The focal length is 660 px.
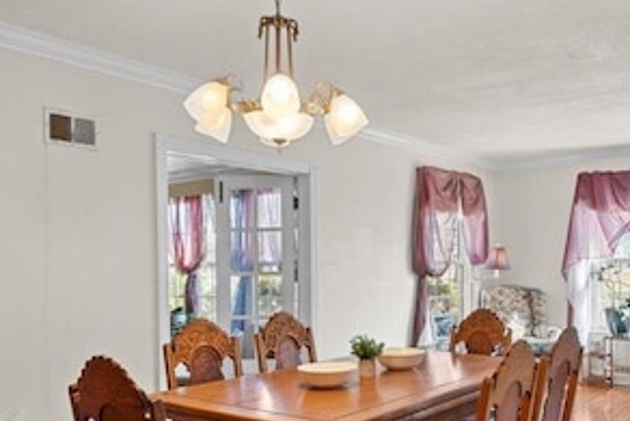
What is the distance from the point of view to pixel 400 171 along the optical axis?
5705 mm

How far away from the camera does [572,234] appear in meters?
6.35

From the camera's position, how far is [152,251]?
3895 millimetres

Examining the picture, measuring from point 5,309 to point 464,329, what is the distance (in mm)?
2296

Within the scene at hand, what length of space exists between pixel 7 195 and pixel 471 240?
4.29 meters

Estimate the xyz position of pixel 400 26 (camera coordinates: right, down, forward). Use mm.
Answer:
(410, -841, 3107)

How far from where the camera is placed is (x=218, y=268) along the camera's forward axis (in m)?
5.16

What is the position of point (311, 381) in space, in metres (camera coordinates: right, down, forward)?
(0.00, 0.67, 2.57)

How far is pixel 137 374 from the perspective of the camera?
12.4 feet

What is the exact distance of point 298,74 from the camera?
12.9ft

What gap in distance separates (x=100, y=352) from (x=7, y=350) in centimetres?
46

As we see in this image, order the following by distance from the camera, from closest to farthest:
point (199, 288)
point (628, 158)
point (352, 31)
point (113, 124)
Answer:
point (352, 31) → point (113, 124) → point (628, 158) → point (199, 288)

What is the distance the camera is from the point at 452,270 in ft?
21.1

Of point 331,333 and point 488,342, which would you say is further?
point 331,333

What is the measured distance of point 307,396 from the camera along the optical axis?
2.40m

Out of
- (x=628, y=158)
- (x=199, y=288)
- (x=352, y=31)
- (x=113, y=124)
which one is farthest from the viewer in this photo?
(x=199, y=288)

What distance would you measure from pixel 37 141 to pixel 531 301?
492 centimetres

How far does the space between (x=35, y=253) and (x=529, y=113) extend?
330cm

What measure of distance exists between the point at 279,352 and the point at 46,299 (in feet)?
3.81

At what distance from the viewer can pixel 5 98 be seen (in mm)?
3439

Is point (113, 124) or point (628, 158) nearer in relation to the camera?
point (113, 124)

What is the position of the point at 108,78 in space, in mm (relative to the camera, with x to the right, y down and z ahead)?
(-1057, -683, 3831)

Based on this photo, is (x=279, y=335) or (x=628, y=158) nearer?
(x=279, y=335)
